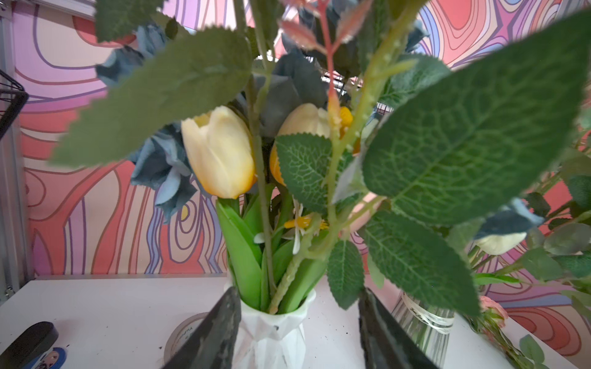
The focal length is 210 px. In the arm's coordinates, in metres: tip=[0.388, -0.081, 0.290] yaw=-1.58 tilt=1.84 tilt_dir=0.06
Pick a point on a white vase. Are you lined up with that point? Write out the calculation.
White vase: at (275, 335)
Where the gripper would land if it went straight down: (296, 298)
Error right in the picture ≈ -0.002 m
Error up in the picture ≈ 0.031 m (as if seen from straight overhead; perspective puts the point's pixel below the landing spot)
Picture right, in the arm's axes = (cos(yaw), sin(yaw)) = (cos(-1.58), sin(-1.58)) = (-0.009, -1.000)
Picture up, in the arm's axes = (-sin(yaw), cos(yaw)) = (1.000, -0.009)
Move = error right × picture right + error up × picture up = -0.002 × (-0.009, -1.000) + 0.031 × (1.000, -0.009) = (0.031, 0.002) m
Goal = tip + move = (0.388, -0.081) + (0.031, 0.002) = (0.419, -0.079) m
Length of the move = √(0.031² + 0.002²) = 0.031 m
Lined up (within 0.02 m)? 0.031 ≥ 0.02, so no
